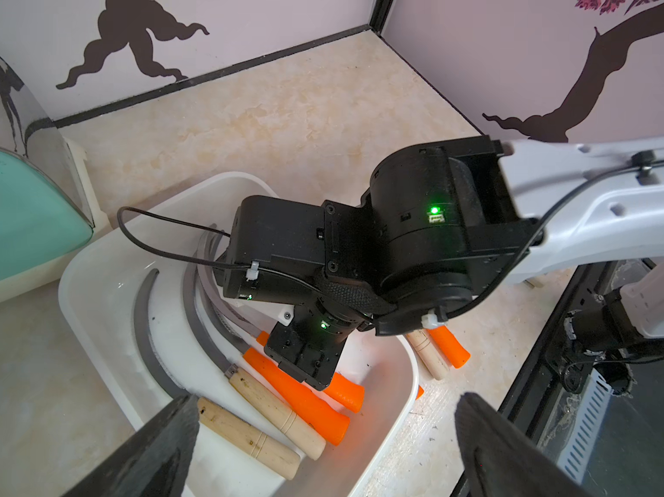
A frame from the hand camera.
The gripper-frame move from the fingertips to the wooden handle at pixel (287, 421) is 4 cm left, 22 cm down and 14 cm forward.
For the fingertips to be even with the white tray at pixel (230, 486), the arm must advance 10 cm.
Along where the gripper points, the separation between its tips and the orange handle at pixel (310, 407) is 16 cm.
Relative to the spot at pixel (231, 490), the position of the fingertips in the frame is higher.
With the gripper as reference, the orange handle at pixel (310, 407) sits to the left.
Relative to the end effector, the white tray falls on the left.
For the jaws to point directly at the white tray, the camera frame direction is down.
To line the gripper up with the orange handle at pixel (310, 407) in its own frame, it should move 1 cm left and 22 cm down.
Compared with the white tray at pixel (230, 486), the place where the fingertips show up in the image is higher.
